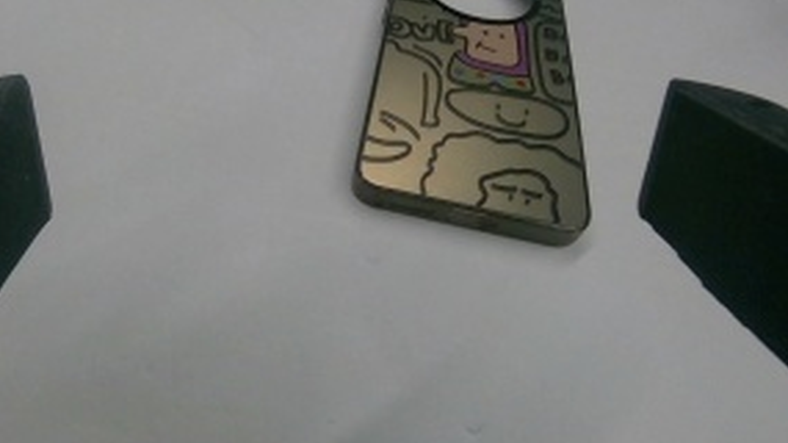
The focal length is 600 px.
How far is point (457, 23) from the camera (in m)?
0.261
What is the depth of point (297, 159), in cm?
21.6
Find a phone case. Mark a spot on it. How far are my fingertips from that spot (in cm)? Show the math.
Where the fingertips would meet: at (342, 110), depth ~ 10.8 cm
Phone case: at (471, 145), depth ~ 21.2 cm
Ahead = object depth - fingertip depth = 21.2 - 10.8 = 10.4 cm
Right of the fingertips ~ 5.0 cm
Down from the fingertips ~ 0.8 cm
Distance = sqrt(ahead**2 + right**2 + down**2) = sqrt(10.4**2 + 5.0**2 + 0.8**2) = 11.6 cm
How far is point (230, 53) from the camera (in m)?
0.251
